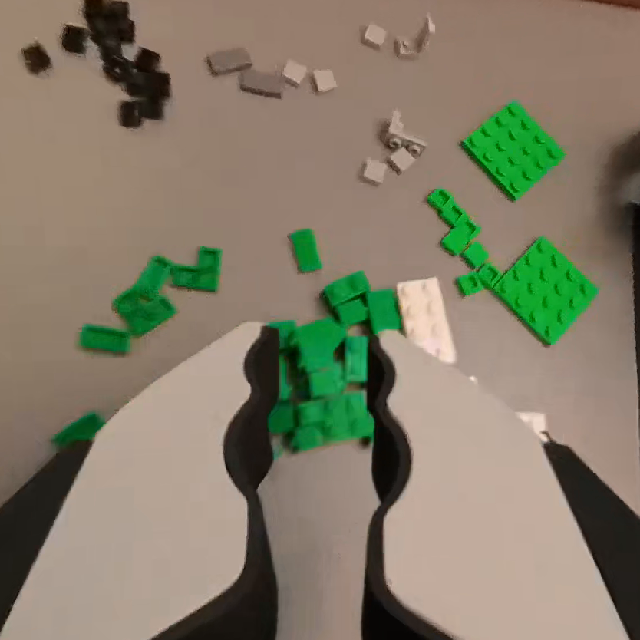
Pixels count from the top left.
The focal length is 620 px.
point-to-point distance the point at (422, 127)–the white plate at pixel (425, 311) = 8.2 cm
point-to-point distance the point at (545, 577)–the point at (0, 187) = 22.1 cm
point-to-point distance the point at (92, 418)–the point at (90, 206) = 7.7 cm
